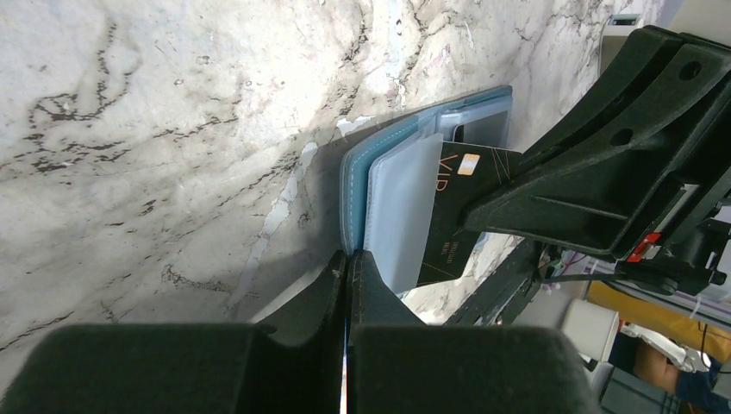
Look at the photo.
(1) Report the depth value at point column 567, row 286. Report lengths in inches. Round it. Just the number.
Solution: 26
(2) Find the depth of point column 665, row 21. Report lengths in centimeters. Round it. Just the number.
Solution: 54
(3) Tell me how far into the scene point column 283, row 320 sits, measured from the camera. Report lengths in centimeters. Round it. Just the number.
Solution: 8
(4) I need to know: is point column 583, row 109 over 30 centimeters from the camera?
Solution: No.
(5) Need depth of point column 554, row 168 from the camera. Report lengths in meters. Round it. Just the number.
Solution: 0.18
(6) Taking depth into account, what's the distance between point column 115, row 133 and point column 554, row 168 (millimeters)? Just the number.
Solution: 171
